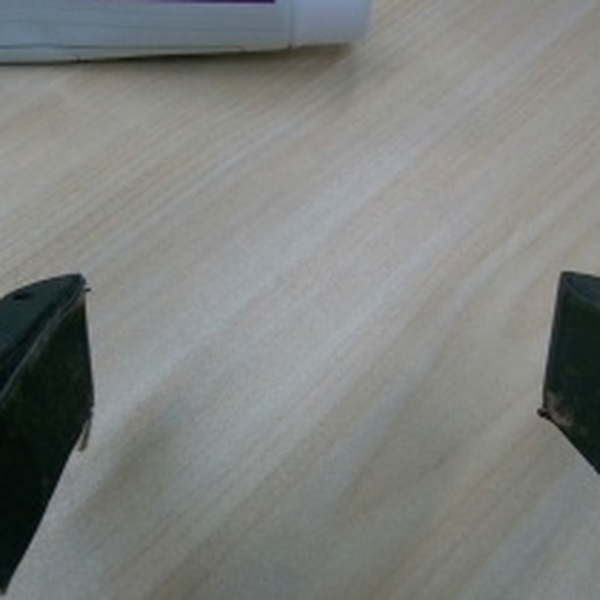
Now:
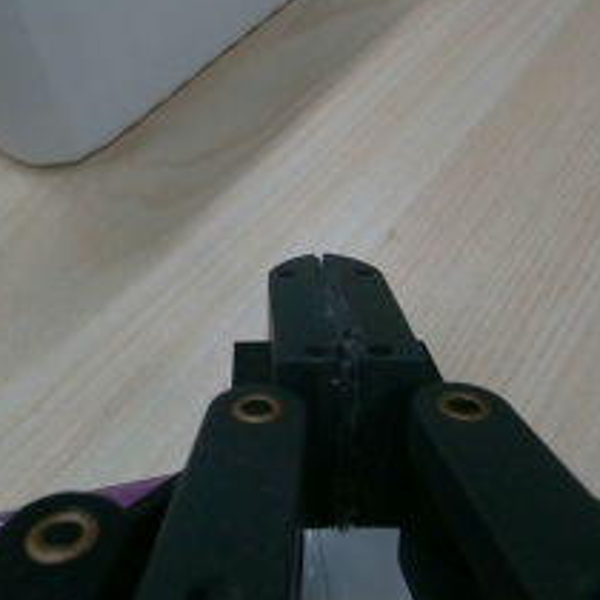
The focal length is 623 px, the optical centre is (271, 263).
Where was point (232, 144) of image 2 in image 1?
out of view
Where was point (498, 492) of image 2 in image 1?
on the gripper
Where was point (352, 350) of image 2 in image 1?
on the gripper
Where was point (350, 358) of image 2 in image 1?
on the gripper
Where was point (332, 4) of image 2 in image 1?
out of view
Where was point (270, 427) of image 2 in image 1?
on the gripper
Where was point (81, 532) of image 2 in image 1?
on the gripper
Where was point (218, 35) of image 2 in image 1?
out of view
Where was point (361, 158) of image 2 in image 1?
out of view
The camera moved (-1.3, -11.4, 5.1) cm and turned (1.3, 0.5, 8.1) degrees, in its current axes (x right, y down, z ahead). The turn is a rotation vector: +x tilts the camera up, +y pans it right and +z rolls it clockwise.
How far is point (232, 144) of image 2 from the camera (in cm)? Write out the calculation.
In image 1: out of view, so can't triangulate
Depth by eye: about 18.1 cm
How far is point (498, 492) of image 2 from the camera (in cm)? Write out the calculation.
In image 1: it moves with the camera, so can't triangulate
Depth by eye: about 5.7 cm
